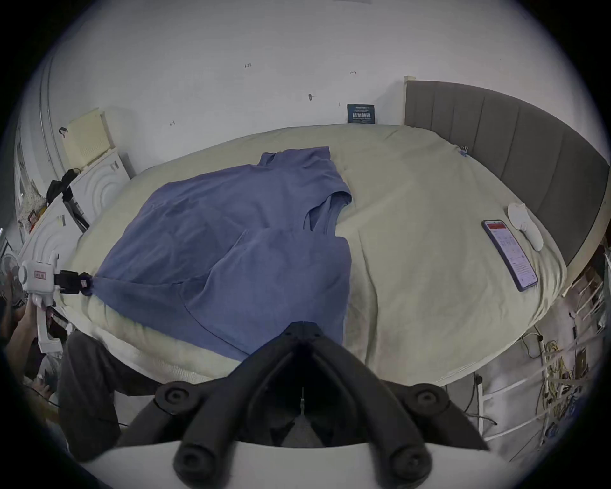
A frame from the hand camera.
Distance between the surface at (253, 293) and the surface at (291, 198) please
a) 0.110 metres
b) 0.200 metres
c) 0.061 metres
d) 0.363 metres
b

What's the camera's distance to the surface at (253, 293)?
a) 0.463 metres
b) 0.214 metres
b

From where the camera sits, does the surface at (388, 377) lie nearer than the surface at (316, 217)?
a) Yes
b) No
a

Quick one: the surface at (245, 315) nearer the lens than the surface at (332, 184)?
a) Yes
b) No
a

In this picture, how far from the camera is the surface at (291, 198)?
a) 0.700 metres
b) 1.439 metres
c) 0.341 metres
c

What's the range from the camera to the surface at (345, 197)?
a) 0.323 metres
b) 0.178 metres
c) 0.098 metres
a

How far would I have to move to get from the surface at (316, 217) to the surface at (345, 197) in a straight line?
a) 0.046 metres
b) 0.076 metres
b

